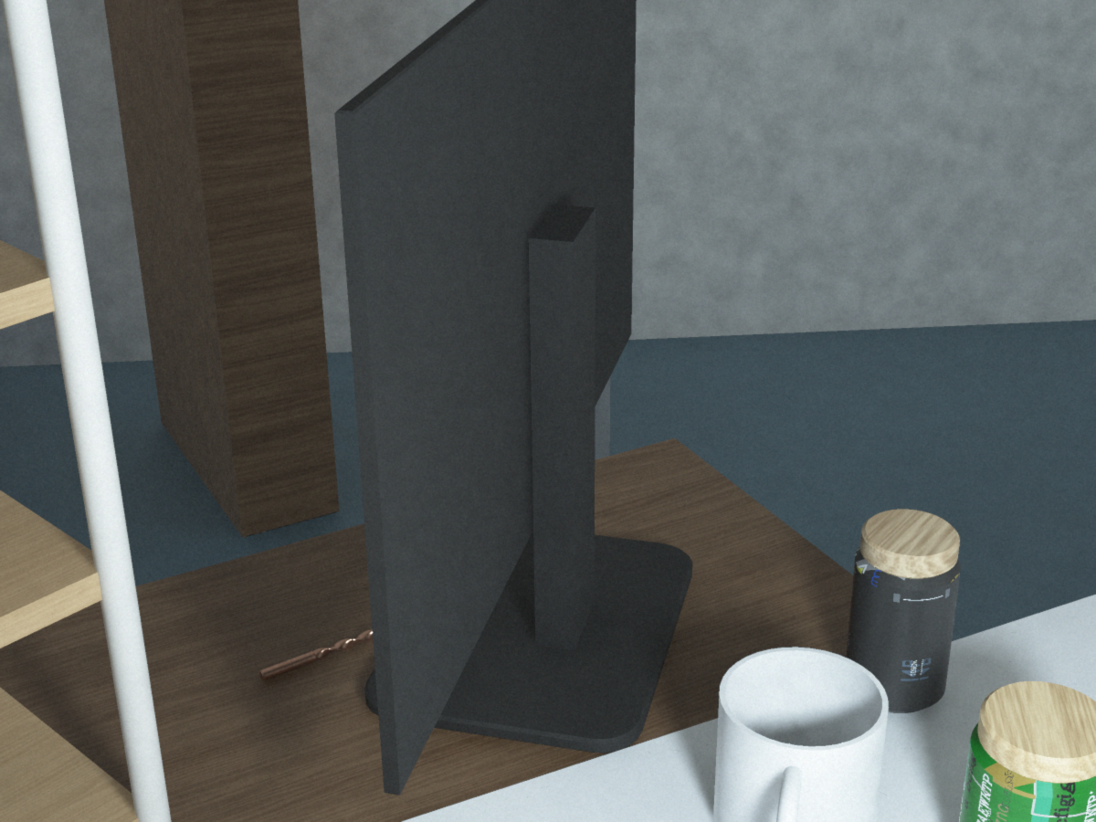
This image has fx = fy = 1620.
If I'm looking through this camera, how far away is the jar at column 905, row 605, in inches? Format: JSON
Answer: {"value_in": 36.1}
Please determine how far apart the monitor at column 499, row 382 and the jar at column 905, row 605 are. I need it in inches. Format: JSON
Answer: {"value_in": 10.5}
Estimate how far the point at column 601, row 522 lies from the point at column 1019, row 381 in the physical scene. I need it in inches. Format: JSON
Answer: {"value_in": 88.5}
What's the depth to the monitor at column 499, row 382, in inches? Format: JSON
Answer: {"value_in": 33.8}
I'd like the distance from the camera to the point at column 935, row 539. I need it in inches. Format: JSON
Answer: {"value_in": 36.2}
Of the two, the point at column 1085, row 363 and the point at column 456, row 323, which is closest to the camera? Format: JSON
Answer: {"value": "point at column 456, row 323"}
How much distance separates the camera from the point at column 174, row 617, in inches? Format: JSON
Answer: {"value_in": 41.6}
